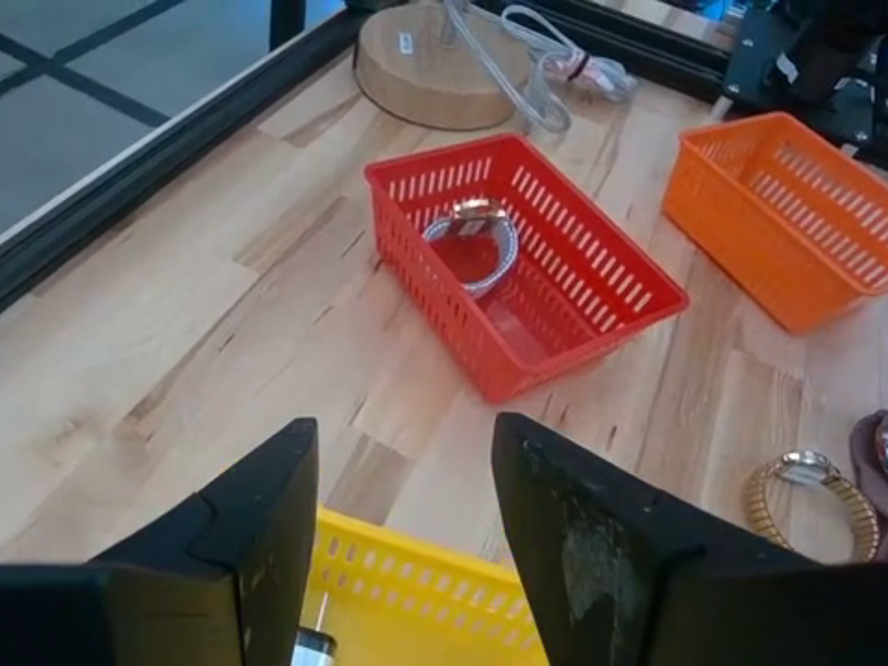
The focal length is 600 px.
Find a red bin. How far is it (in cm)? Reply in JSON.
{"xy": [574, 241], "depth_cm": 35.3}
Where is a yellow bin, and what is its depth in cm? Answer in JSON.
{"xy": [407, 592], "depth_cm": 23.0}
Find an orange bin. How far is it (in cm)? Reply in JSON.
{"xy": [798, 204], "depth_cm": 42.0}
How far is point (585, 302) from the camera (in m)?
0.355
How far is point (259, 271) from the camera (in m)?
0.357
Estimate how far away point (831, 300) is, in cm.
34.1
